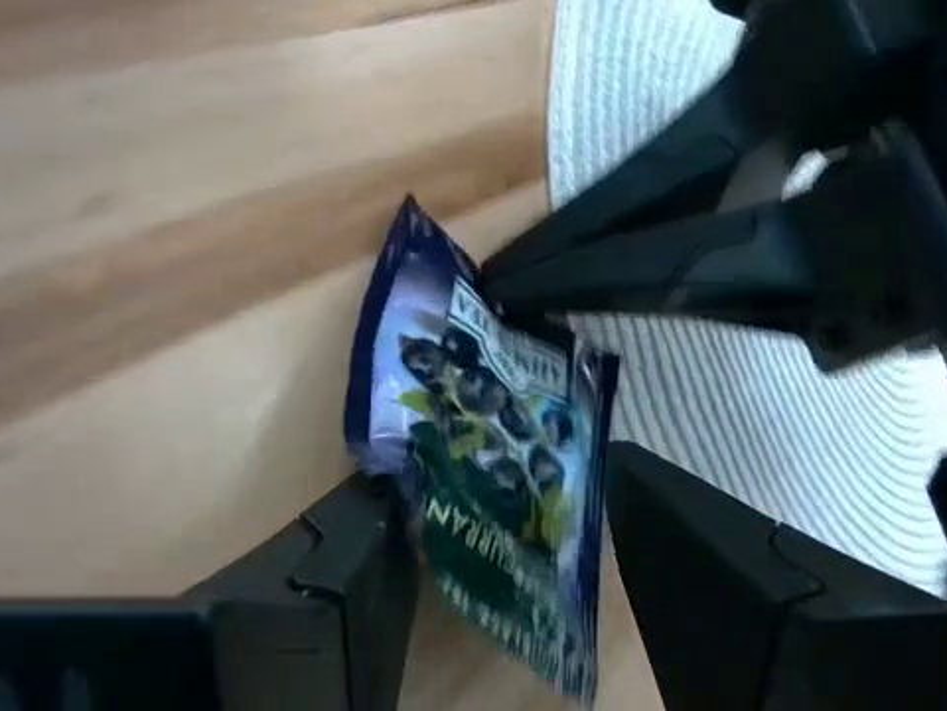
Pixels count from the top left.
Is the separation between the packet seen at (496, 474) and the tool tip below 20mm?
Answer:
Yes
